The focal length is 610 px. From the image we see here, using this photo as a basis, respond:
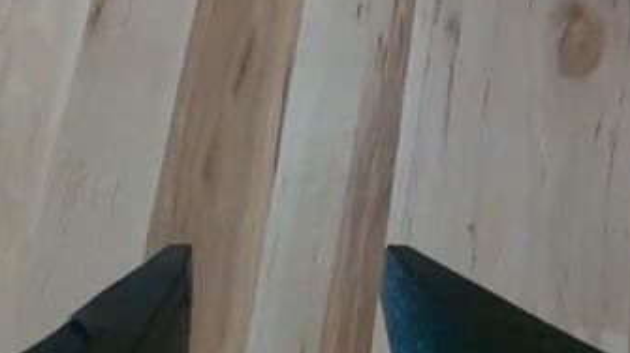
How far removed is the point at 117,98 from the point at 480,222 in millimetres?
148

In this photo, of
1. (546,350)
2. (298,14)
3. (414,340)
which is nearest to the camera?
(546,350)

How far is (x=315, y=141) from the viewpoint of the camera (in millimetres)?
237

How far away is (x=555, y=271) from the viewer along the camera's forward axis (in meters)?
0.23

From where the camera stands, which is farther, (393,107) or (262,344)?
(393,107)

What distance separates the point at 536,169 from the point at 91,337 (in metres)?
0.20

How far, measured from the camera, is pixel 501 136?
0.24 m

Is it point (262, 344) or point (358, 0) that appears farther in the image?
point (358, 0)

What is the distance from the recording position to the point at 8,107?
233 millimetres

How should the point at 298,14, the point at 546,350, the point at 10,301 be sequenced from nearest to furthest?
the point at 546,350 < the point at 10,301 < the point at 298,14

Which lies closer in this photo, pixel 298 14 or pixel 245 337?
pixel 245 337

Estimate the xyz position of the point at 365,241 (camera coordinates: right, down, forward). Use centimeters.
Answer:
(1.8, 2.4, 23.0)

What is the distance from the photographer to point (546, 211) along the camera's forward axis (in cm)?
23.7

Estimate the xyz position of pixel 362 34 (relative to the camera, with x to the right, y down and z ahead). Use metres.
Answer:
(0.018, -0.057, 0.248)

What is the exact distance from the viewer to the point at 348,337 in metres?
0.22

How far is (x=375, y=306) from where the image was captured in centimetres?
22.6

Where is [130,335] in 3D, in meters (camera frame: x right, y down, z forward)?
(-0.021, 0.018, 0.069)

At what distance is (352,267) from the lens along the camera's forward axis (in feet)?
0.75

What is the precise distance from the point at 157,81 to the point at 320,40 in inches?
2.67

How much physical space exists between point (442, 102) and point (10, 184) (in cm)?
17.2

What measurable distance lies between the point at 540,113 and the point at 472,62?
3.2 cm

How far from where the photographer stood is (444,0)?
25.3 centimetres

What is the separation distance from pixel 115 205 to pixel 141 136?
29mm
